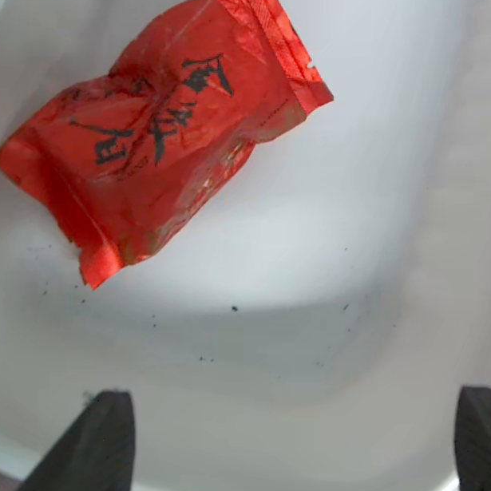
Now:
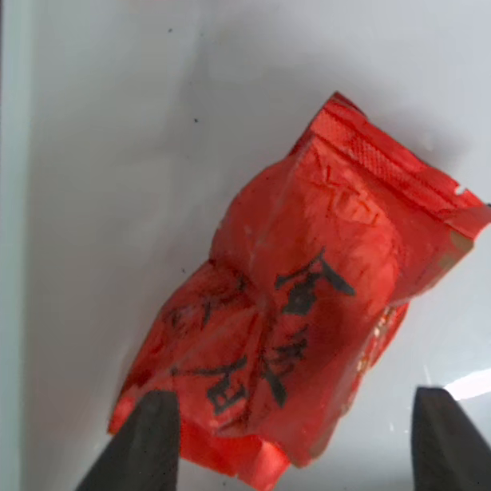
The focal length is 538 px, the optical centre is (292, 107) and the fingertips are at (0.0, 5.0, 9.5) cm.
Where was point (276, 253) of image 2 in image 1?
[188, 45]
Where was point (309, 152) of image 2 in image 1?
out of view
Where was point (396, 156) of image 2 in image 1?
[280, 23]
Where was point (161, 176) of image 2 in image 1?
[84, 6]
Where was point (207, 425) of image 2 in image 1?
[85, 174]
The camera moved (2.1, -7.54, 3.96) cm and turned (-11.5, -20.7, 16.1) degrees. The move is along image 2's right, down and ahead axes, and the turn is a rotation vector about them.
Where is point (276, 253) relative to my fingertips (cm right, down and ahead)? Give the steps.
Same point in image 1: (188, 45)
Lens distortion: small
Corrected for the turn = (188, 45) rotated by (11.5, 20.7, -16.1) degrees = (353, -62)
Parallax in y = -62 − 253 = -315 px
Pixels from centre = -62 − 107 = -169 px
Depth = (focal length × move down − pixels from centre × move ahead) ÷ parallax = (538 × (-7.54) − (-169) × 3.96) ÷ (-315) = (-4056.52 − (-669.24)) ÷ (-315) = -3387.28 ÷ (-315) = 10.8 cm
Right of the camera = (x − centre x) × depth ÷ focal length = (276 − 292) × 10.8 ÷ 538 = -0.3 cm
Down from the camera = (y − centre y) × depth ÷ focal length = (253 − 107) × 10.8 ÷ 538 = 2.9 cm
Offset = (right, down, depth) − fingertips = (-0.3, 2.9, 10.8) − (0.0, 5.0, 9.5) = (-0.3, -2.1, 1.3) cm
If I closed now, would that point be between the fingertips? no
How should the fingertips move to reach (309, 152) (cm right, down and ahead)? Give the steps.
Same point in image 1: out of view, so can't triangulate
Depth by eye ≈ 11.3 cm
Right of the camera = (x − centre x) × depth ÷ focal length = (309 − 292) × 11.3 ÷ 538 = 0.4 cm
Down from the camera = (y − centre y) × depth ÷ focal length = (152 − 107) × 11.3 ÷ 538 = 0.9 cm
Offset = (right, down, depth) − fingertips = (0.4, 0.9, 11.3) − (0.0, 5.0, 9.5) = (0.4, -4.1, 1.8) cm
If I closed now, would that point be between the fingertips? no
